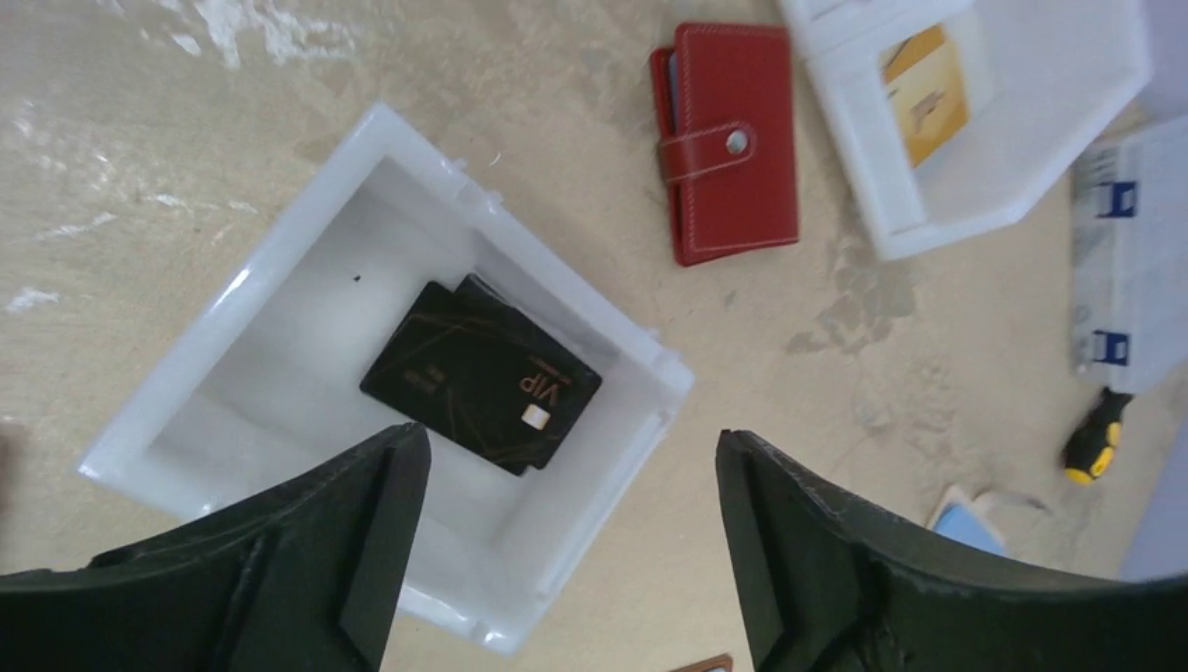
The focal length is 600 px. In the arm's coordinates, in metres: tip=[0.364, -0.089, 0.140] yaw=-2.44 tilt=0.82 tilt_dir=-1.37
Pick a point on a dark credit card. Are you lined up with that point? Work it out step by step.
Dark credit card: pixel (472, 371)
Where the gripper would land if lowered straight down: (446, 359)
Error right in the image ≈ 0.012 m
Error up in the image ≈ -0.006 m
Image right, in the arm's axes = (cos(yaw), sin(yaw)) = (cos(-2.44), sin(-2.44)) = (-0.764, -0.645)
Image up, in the arm's axes = (-sin(yaw), cos(yaw)) = (0.645, -0.764)
Move = error right × image right + error up × image up = 0.012 × (-0.764, -0.645) + (-0.006) × (0.645, -0.764) = (-0.013, -0.003) m
New position = tip + move = (0.364, -0.089) + (-0.013, -0.003) = (0.351, -0.092) m
Distance to move = √((-0.013)² + (-0.003)²) = 0.013 m
Lined up (within 0.02 m)? 0.013 < 0.02, so yes
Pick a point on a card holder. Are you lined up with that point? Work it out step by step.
Card holder: pixel (723, 69)
Where the gripper would land if lowered straight down: (446, 359)
Error right in the image ≈ 0.125 m
Error up in the image ≈ 0.130 m
Image right, in the arm's axes = (cos(yaw), sin(yaw)) = (cos(-2.44), sin(-2.44)) = (-0.764, -0.645)
Image up, in the arm's axes = (-sin(yaw), cos(yaw)) = (0.645, -0.764)
Move = error right × image right + error up × image up = 0.125 × (-0.764, -0.645) + 0.130 × (0.645, -0.764) = (-0.012, -0.180) m
New position = tip + move = (0.364, -0.089) + (-0.012, -0.180) = (0.352, -0.269) m
Distance to move = √((-0.012)² + (-0.180)²) = 0.180 m
Lined up (within 0.02 m)? 0.180 ≥ 0.02, so no
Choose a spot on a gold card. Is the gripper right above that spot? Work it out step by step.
Gold card: pixel (922, 63)
Where the gripper would land if lowered straight down: (446, 359)
Error right in the image ≈ 0.287 m
Error up in the image ≈ 0.161 m
Image right, in the arm's axes = (cos(yaw), sin(yaw)) = (cos(-2.44), sin(-2.44)) = (-0.764, -0.645)
Image up, in the arm's axes = (-sin(yaw), cos(yaw)) = (0.645, -0.764)
Move = error right × image right + error up × image up = 0.287 × (-0.764, -0.645) + 0.161 × (0.645, -0.764) = (-0.115, -0.308) m
New position = tip + move = (0.364, -0.089) + (-0.115, -0.308) = (0.249, -0.397) m
Distance to move = √((-0.115)² + (-0.308)²) = 0.329 m
Lined up (within 0.02 m)? 0.329 ≥ 0.02, so no
